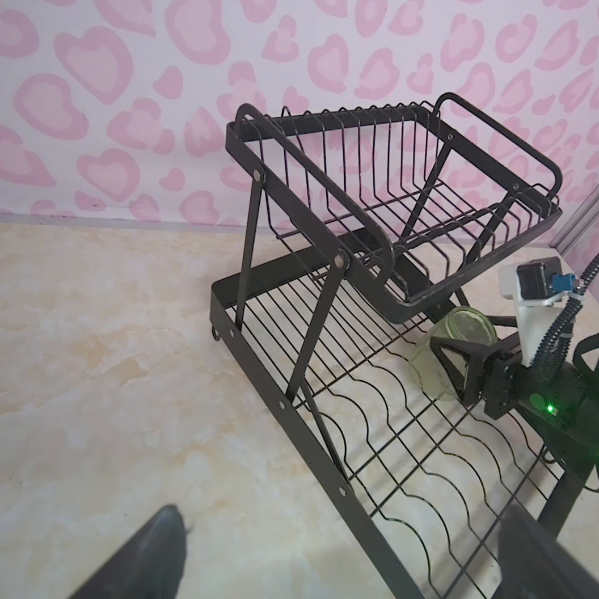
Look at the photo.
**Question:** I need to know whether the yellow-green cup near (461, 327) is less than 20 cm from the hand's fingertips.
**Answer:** nope

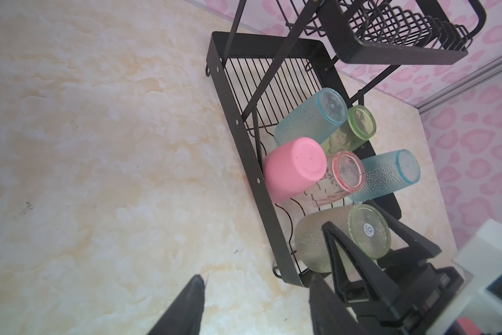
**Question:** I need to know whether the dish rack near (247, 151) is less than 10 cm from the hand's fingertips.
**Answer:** nope

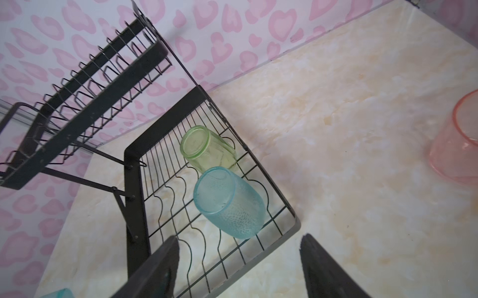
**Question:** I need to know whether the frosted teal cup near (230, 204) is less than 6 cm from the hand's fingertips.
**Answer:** nope

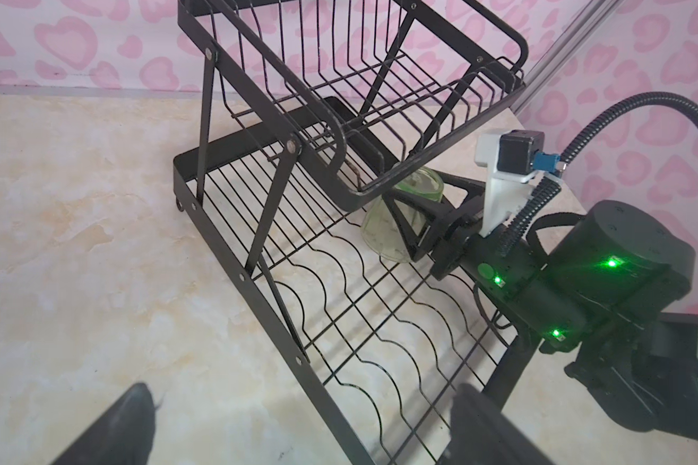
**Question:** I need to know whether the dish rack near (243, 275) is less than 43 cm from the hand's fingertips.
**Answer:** yep

